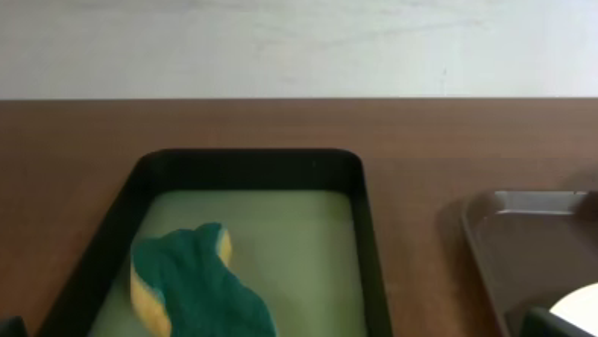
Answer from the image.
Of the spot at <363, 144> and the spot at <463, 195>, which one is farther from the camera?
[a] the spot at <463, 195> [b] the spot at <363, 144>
b
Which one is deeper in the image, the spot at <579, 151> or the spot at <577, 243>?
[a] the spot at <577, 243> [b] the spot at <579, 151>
b
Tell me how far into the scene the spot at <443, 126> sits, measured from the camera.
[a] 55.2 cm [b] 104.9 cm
a
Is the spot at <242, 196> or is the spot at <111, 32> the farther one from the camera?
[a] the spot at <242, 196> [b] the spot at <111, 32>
b
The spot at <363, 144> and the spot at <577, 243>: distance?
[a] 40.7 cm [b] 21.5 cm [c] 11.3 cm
b
